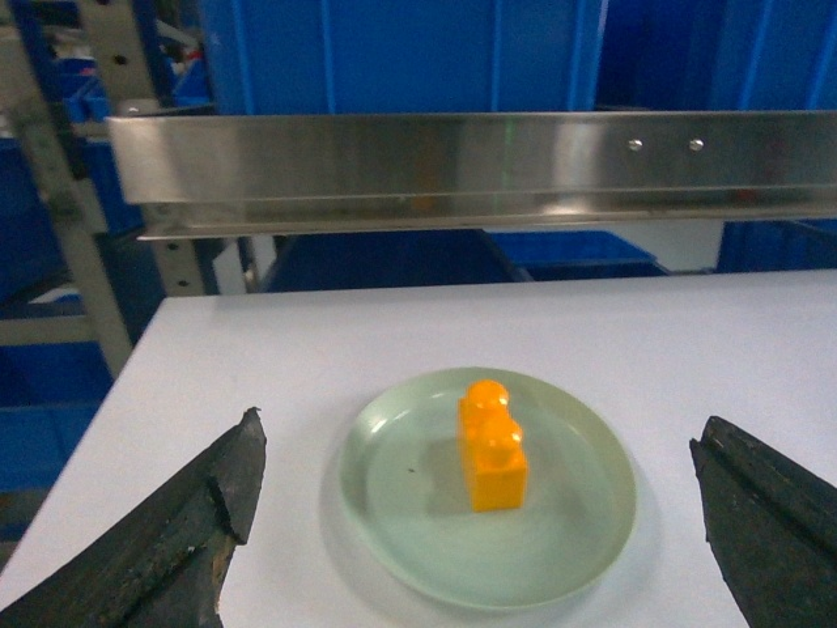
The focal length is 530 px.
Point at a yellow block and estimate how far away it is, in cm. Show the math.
Pixel: (493, 446)
Edges: (480, 380), (502, 509)
Span in the image = sqrt((502 - 480)^2 + (509 - 380)^2) = 131 px
Physical span: about 7.7 cm
Depth = focal length * physical span / span in the image = 530 * 7.7 / 131 = 31.2 cm
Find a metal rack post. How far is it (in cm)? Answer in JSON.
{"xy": [59, 198], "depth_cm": 55.5}
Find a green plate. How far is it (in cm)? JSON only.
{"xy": [419, 510], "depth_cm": 31.3}
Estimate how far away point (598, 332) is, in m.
0.48
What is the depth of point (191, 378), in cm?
42.5
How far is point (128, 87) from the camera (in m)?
0.51
